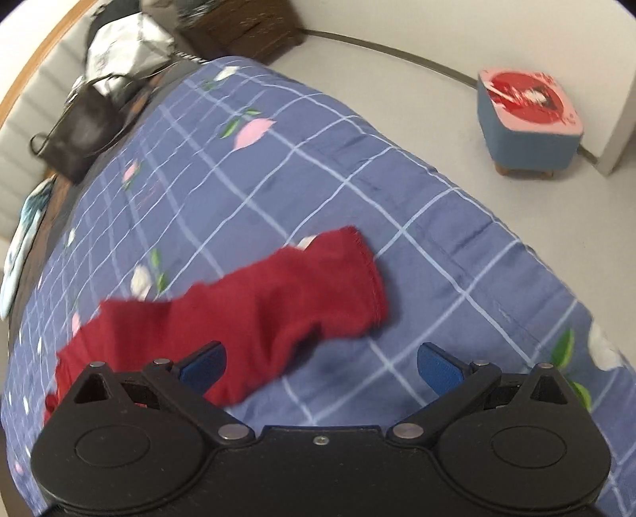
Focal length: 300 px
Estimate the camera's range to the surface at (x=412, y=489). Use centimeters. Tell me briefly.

From where the picture was taken, the surface at (x=412, y=489) is about 4.0 cm away.

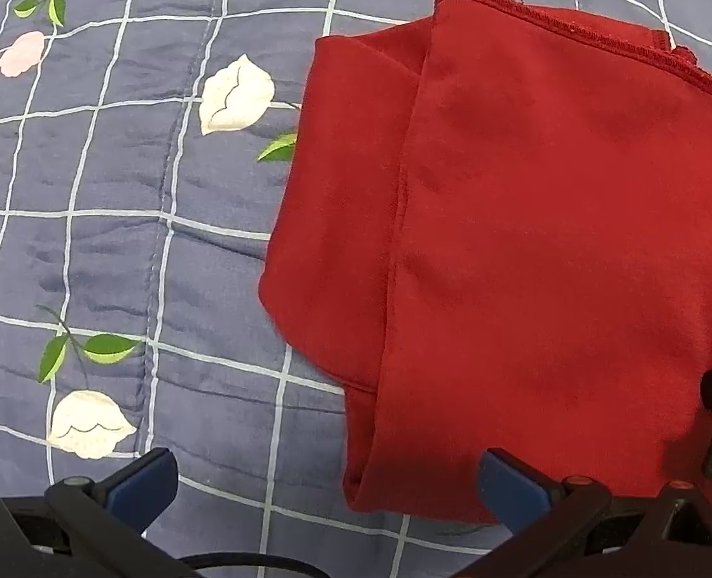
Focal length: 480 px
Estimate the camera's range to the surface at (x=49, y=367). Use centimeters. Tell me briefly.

From where the picture was taken, the surface at (x=49, y=367) is about 23.6 cm away.

